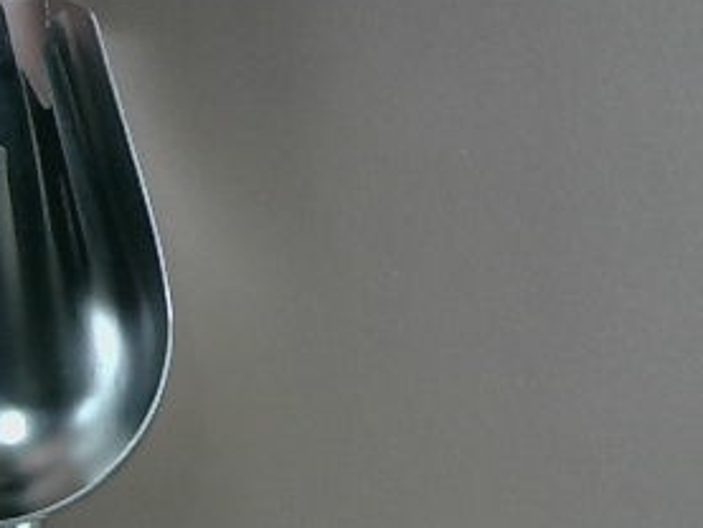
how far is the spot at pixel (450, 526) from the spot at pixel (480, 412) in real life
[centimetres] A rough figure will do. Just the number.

3

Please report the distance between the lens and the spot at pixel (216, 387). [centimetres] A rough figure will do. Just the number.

33

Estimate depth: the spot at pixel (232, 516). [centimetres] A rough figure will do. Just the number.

33

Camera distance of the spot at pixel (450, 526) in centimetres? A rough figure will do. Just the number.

33

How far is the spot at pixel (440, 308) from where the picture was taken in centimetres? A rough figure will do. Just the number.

33

